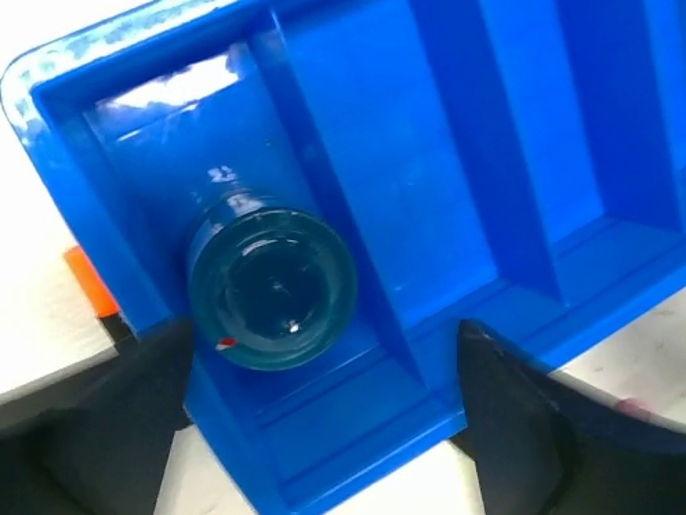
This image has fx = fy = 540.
[request] Tell me how far it is between the point at 369,438 and the tray at 504,111.
[reply] Around 156 mm.
[request] How much distance separates the camera from the point at 68,278?
[reply] Its depth is about 248 mm.
[request] how much deeper in the frame is the point at 325,14 than the point at 160,414
[reply] 129 mm behind.
